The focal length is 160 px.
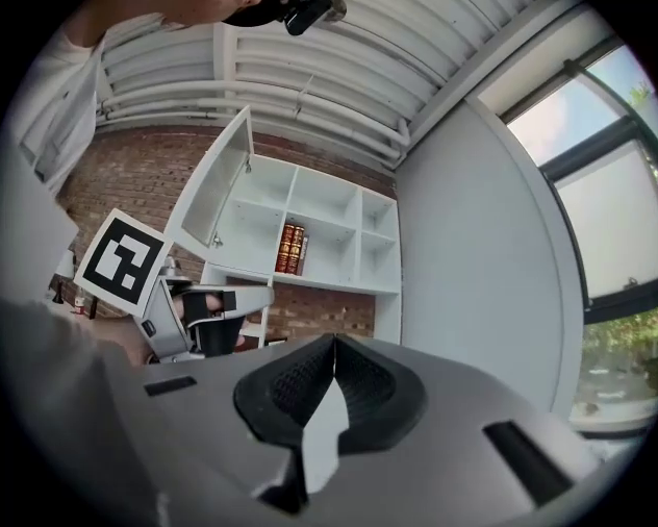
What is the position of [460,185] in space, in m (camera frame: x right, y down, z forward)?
(0.862, -0.503, 0.778)

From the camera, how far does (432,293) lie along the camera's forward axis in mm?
916

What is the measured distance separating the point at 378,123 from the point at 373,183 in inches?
22.01

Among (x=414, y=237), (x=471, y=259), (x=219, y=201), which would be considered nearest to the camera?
(x=219, y=201)

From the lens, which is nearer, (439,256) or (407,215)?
(439,256)

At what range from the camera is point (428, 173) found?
3.475 feet

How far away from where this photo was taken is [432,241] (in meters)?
0.98

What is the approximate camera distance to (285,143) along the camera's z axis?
1211 millimetres

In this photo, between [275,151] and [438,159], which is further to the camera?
[275,151]

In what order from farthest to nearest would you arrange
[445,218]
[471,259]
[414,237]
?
[414,237]
[445,218]
[471,259]

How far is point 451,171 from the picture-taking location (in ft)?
2.78

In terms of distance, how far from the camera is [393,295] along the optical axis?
2.925 ft

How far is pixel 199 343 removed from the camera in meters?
0.13

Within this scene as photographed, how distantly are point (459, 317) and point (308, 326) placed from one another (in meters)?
0.89

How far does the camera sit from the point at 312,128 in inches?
44.42

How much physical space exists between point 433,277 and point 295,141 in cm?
165.0

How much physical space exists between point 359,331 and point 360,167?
150.3 cm

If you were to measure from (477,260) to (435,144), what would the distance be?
41.53 inches

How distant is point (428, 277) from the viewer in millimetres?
972

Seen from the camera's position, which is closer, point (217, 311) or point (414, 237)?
point (217, 311)

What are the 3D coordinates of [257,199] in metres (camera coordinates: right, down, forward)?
(-0.463, -0.411, 0.927)

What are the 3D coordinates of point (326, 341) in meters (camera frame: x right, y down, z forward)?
(-0.002, 0.051, 0.099)

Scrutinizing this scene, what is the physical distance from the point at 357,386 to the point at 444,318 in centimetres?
101.9
